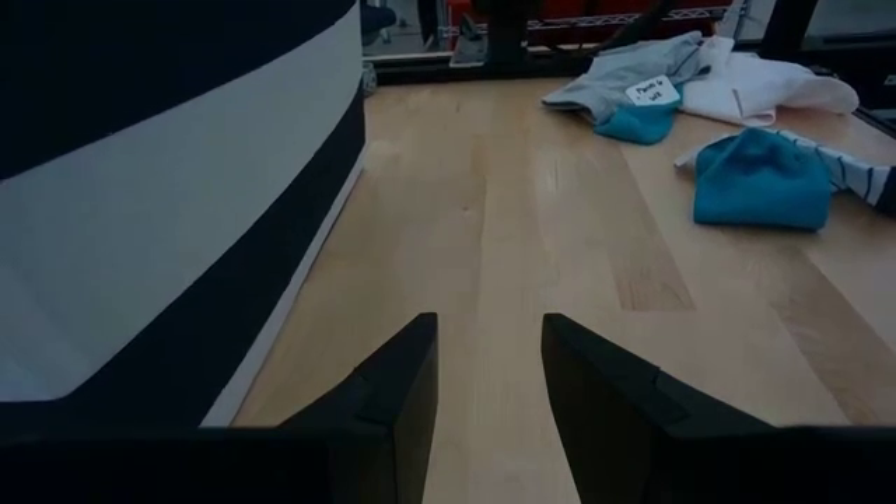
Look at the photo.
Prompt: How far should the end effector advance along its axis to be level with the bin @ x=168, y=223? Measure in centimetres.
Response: 6.1

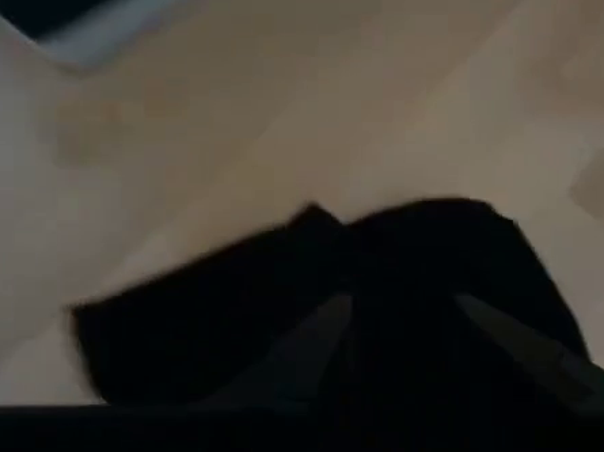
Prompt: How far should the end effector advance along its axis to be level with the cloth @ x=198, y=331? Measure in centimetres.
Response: 5.8

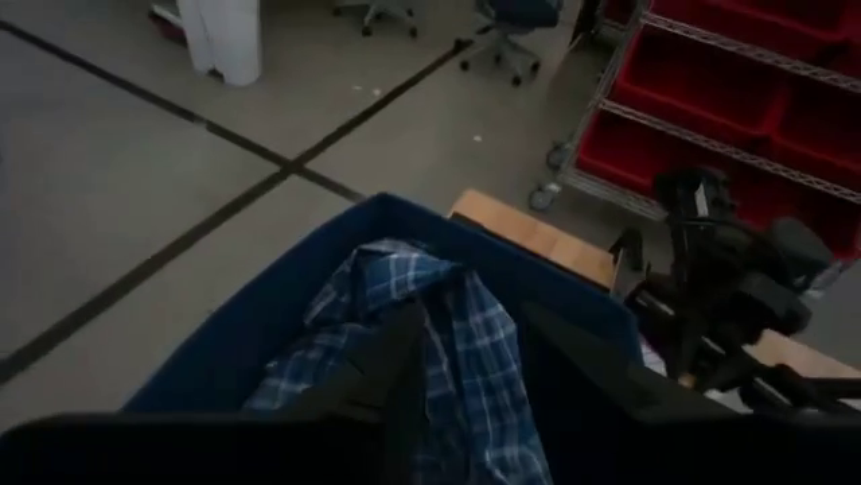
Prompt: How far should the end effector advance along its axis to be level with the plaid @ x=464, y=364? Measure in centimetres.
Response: 18.6

